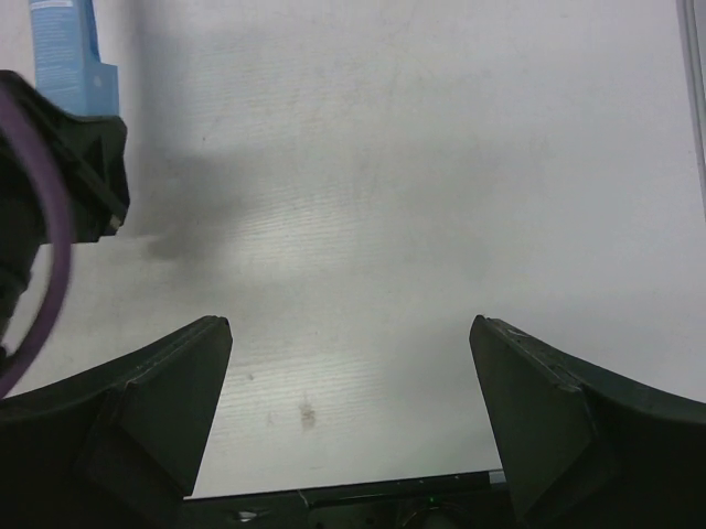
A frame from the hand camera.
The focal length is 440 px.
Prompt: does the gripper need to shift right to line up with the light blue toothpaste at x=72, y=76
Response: no

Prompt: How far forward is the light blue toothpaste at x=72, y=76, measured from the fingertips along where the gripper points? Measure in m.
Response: Approx. 0.180 m.

